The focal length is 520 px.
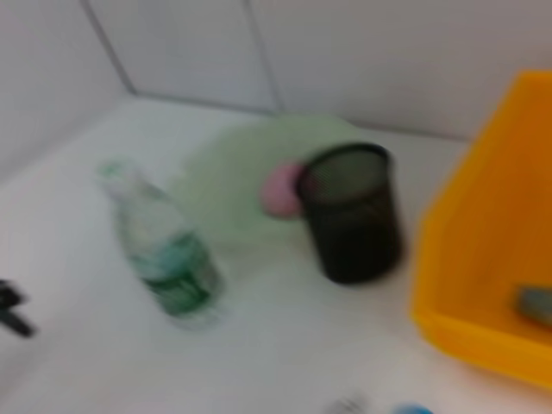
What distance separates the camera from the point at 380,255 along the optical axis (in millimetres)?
446

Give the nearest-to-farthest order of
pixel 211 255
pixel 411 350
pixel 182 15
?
1. pixel 411 350
2. pixel 211 255
3. pixel 182 15

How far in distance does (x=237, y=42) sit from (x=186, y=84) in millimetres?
181

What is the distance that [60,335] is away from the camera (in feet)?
1.693

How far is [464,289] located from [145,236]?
251mm

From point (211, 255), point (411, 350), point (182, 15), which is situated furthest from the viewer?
point (182, 15)

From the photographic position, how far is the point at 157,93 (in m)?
0.928

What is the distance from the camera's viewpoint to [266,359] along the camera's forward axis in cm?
42.2

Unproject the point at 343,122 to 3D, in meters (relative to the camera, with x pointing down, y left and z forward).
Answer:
(-0.104, -0.076, 0.639)

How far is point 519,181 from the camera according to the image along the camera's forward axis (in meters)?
0.457

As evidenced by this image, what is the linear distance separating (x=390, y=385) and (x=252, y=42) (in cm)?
46.4

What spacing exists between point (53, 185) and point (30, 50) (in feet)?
0.871

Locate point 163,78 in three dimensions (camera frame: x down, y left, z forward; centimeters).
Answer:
(-21.8, 19.8, 87.6)

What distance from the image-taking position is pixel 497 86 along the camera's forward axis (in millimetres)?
497

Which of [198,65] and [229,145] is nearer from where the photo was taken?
[229,145]

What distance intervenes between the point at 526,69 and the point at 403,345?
0.268m

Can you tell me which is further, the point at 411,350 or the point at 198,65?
the point at 198,65

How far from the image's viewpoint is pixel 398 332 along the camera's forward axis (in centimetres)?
40.5

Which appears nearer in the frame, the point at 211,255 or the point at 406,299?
the point at 406,299

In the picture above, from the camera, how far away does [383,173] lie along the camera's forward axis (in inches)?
16.24

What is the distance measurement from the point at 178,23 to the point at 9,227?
36.3 centimetres

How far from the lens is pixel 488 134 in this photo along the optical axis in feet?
1.313

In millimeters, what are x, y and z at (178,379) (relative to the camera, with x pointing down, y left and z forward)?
(141, 85, 433)
